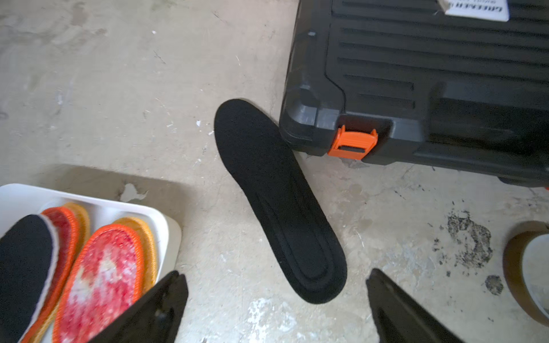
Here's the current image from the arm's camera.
To crop this photo so the black insole @ <258, 159> stays in but the red-patterned insole @ <103, 287> is cut off, which side should I trim from, left or right? left
To shift a digital zoom from framing the red-patterned insole @ <103, 287> to framing the black insole @ <258, 159>, which horizontal direction must the view pan in the image, left or right? right
